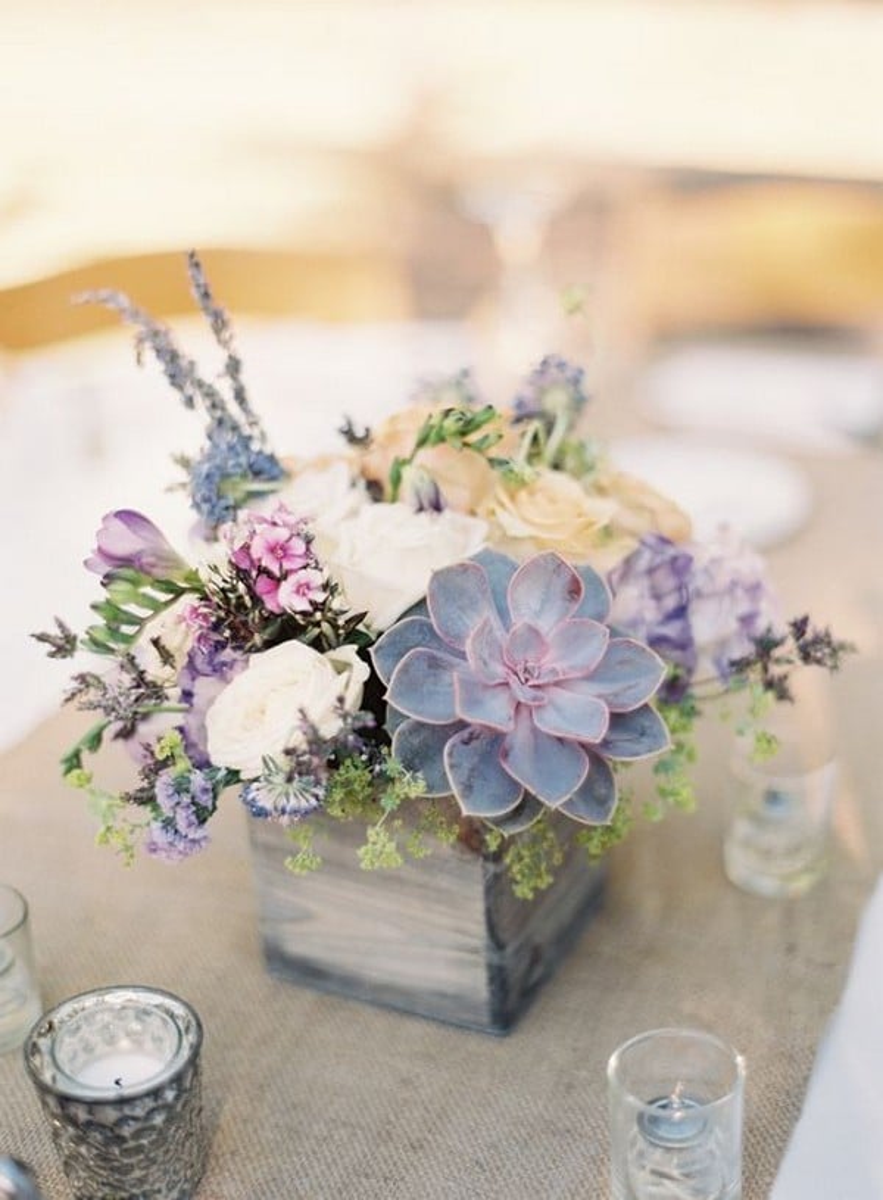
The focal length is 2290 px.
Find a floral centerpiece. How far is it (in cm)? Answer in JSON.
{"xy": [414, 632], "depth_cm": 91.2}
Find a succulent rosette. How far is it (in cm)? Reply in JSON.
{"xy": [520, 689], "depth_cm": 89.9}
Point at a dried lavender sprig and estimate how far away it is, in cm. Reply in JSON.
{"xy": [222, 340], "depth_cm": 99.2}
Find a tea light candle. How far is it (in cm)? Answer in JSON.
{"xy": [119, 1069], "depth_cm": 90.4}
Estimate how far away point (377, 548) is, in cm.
94.1
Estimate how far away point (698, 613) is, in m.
1.001
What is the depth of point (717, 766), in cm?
120.5
